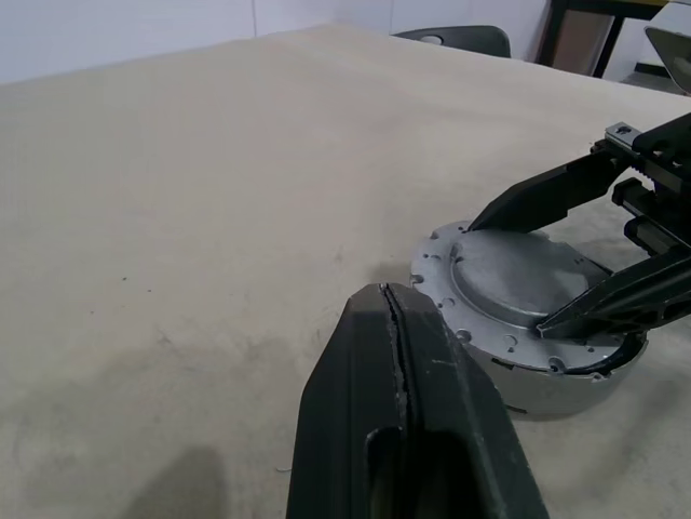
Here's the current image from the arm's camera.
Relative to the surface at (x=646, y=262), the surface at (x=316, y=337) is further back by 5 cm.
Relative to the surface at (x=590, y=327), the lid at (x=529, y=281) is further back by 2 cm.
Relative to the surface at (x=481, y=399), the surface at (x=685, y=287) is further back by 8 cm.
